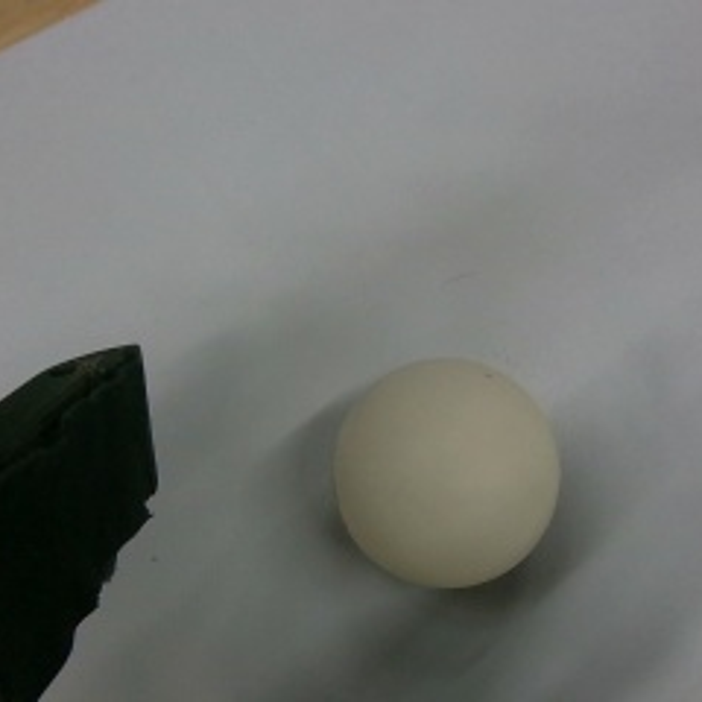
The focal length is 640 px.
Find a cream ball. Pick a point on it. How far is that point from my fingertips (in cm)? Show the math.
Where the fingertips would meet: pixel (454, 393), depth ≈ 11.4 cm
Cream ball: pixel (446, 472), depth ≈ 9.8 cm
Forward = object depth − fingertip depth = 9.8 − 11.4 = -1.6 cm
Right of the fingertips ≈ -0.3 cm
Down from the fingertips ≈ 1.1 cm
Straight-line distance = √(forward² + right² + down²) = √((-1.6)² + (-0.3)² + 1.1²) = 2.0 cm
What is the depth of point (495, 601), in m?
0.123
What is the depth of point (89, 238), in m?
0.158
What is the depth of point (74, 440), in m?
0.071
